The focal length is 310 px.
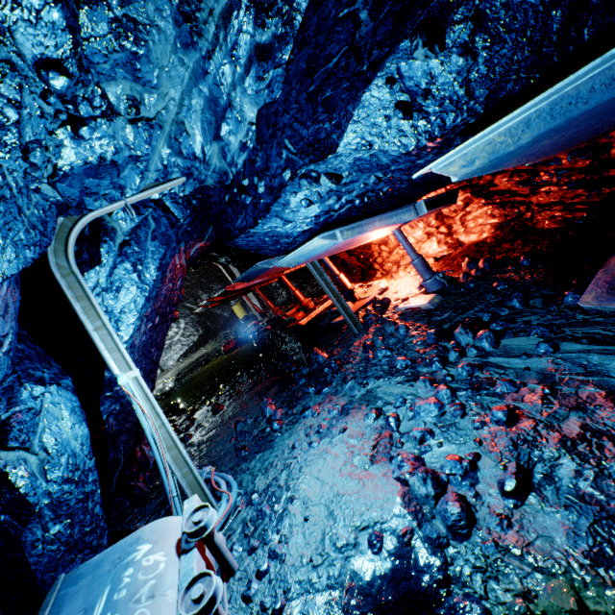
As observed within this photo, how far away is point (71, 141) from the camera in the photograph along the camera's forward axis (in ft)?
8.50

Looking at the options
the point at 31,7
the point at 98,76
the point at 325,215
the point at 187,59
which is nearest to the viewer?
the point at 31,7

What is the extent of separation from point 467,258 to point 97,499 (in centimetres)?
646

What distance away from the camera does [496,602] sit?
1.76 metres

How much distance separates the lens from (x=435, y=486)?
8.20 feet

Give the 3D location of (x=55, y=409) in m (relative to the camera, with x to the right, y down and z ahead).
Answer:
(-2.37, 0.96, 2.89)

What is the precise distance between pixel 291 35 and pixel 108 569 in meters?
4.58

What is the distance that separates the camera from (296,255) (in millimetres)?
4660

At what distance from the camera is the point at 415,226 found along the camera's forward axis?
313 inches

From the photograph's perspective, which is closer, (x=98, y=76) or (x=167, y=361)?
(x=98, y=76)

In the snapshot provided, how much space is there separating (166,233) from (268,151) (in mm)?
1773

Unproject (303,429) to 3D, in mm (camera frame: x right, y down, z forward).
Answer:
(-61, 1708, 4320)

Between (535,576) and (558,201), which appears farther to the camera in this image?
(558,201)

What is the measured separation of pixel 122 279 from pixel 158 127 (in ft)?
5.54

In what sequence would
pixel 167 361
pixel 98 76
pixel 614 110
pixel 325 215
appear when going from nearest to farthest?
pixel 614 110 → pixel 98 76 → pixel 325 215 → pixel 167 361

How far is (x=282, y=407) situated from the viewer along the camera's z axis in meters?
5.32

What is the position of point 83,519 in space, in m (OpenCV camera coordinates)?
(-2.08, 1.96, 2.85)

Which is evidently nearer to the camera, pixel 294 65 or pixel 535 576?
pixel 535 576

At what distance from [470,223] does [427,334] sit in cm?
403

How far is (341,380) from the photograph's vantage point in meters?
5.00

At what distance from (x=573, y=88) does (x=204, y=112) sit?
300 centimetres

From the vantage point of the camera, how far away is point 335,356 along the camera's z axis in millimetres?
5875

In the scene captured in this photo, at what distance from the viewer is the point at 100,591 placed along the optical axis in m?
2.33
